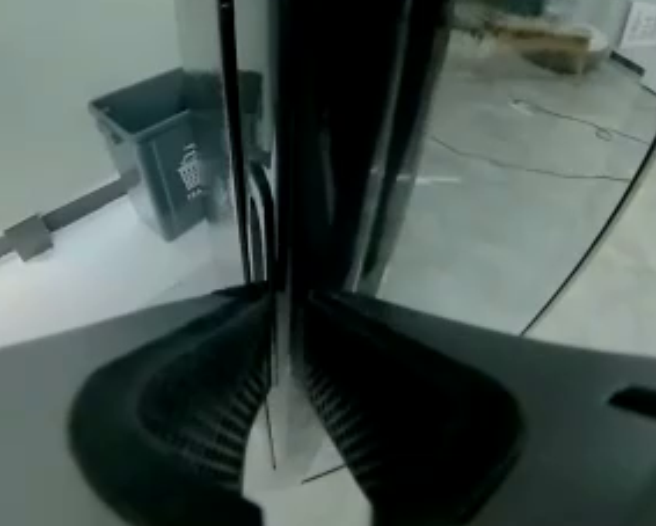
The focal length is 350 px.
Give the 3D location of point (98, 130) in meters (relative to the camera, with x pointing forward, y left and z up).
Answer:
(0.562, 0.452, 0.230)

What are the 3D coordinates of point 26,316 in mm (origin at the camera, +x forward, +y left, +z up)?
(555, 551, -147)

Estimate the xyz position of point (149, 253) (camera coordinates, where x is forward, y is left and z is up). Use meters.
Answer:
(0.672, 0.358, 0.002)

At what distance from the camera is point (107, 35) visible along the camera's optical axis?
1.434 feet

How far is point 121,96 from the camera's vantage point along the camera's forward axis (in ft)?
1.738

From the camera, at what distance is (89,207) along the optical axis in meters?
0.673

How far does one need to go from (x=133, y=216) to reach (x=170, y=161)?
26.4 cm

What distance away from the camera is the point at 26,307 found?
562 millimetres

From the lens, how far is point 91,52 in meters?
0.437

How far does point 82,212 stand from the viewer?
66.8 centimetres

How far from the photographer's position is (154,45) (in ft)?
1.702

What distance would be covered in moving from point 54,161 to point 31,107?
0.126 metres

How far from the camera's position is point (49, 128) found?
1.560 ft

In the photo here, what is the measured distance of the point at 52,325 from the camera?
56.2cm
